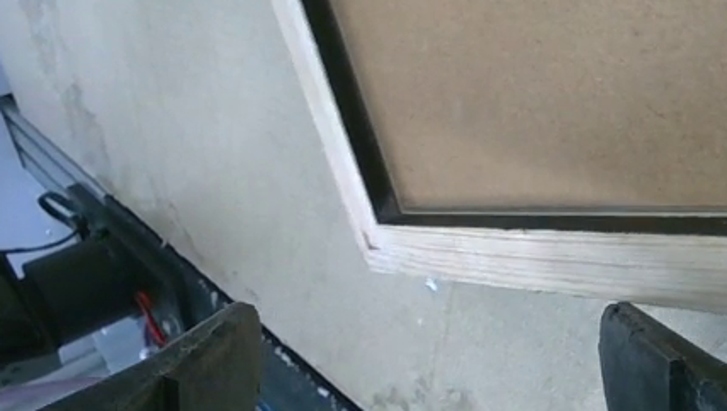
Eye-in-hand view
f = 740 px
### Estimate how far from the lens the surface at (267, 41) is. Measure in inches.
10.1 in

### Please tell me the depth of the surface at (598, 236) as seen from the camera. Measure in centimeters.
15.5 cm

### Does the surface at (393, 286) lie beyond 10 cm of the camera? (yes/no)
yes

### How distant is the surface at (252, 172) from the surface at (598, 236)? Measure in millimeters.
189 mm

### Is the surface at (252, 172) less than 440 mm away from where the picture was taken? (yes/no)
yes

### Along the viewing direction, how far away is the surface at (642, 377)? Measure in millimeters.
114 mm

